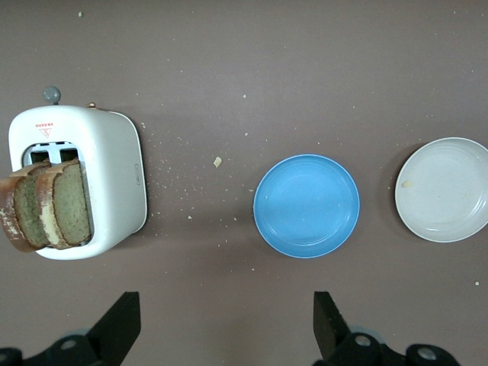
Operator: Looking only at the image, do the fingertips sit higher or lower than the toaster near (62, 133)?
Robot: lower
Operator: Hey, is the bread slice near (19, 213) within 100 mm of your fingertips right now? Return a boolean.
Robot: false
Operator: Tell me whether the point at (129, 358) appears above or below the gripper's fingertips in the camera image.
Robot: below
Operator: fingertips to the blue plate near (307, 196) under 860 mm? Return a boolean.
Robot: true
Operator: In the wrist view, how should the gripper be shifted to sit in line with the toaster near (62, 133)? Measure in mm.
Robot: 244 mm to the left, 113 mm up
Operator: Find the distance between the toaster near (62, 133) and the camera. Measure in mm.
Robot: 404 mm
